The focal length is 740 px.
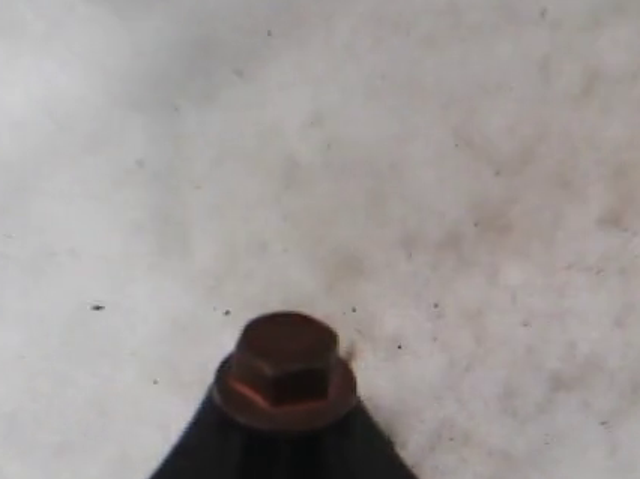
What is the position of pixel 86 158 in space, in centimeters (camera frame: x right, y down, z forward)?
(-5.8, -2.0, 18.1)

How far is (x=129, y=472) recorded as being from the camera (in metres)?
0.205

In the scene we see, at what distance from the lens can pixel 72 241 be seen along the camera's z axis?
0.186m

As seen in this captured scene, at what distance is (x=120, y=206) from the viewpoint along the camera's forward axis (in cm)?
18.5

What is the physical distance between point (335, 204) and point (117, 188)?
56mm

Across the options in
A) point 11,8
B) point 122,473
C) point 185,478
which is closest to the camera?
point 185,478

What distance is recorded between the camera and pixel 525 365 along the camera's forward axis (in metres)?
0.211

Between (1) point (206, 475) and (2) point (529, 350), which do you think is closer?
(1) point (206, 475)

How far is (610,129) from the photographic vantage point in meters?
0.196

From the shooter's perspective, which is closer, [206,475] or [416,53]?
[206,475]

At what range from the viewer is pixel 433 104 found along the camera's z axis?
0.188m

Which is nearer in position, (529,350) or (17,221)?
(17,221)

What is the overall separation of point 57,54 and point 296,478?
0.121 metres

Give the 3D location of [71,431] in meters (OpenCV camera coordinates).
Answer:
(-0.068, 0.052, 0.200)

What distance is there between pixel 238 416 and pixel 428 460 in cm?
13.0

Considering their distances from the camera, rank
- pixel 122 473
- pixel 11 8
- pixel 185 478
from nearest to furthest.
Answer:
1. pixel 185 478
2. pixel 11 8
3. pixel 122 473

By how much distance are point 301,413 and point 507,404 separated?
13.0 cm

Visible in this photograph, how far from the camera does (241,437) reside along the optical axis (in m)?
0.094

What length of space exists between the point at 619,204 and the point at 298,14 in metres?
0.098

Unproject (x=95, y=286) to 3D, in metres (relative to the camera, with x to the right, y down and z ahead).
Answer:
(-0.058, 0.012, 0.190)

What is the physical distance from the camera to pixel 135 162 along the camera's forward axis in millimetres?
183

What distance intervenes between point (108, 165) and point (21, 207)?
0.025m

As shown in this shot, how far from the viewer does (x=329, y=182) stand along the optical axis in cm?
19.0
